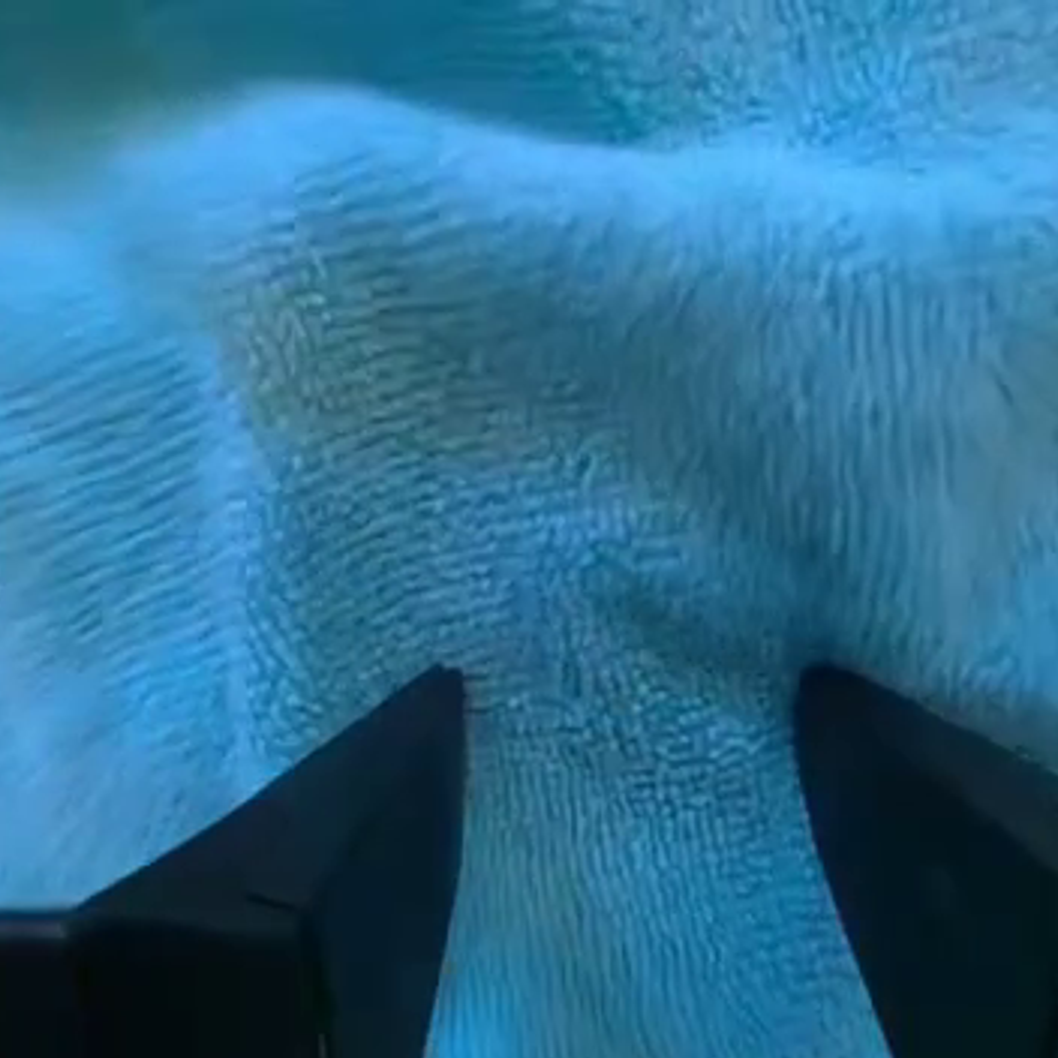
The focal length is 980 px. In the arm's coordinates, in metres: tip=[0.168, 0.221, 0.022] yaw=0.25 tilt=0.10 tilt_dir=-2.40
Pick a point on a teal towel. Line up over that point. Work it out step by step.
Teal towel: at (566, 452)
Going straight down, the gripper lands at: (644, 694)
Error right in the image ≈ -0.010 m
Error up in the image ≈ 0.027 m
Image right, in the arm's axes = (cos(yaw), sin(yaw)) = (cos(0.25), sin(0.25)) = (0.969, 0.247)
Image up, in the arm's axes = (-sin(yaw), cos(yaw)) = (-0.247, 0.969)
Move = error right × image right + error up × image up = -0.010 × (0.969, 0.247) + 0.027 × (-0.247, 0.969) = (-0.016, 0.024) m
New position = tip + move = (0.168, 0.221) + (-0.016, 0.024) = (0.152, 0.245) m
Distance to move = √((-0.016)² + 0.024²) = 0.029 m
Lined up before the move (within 0.02 m)? 0.029 ≥ 0.02, so no
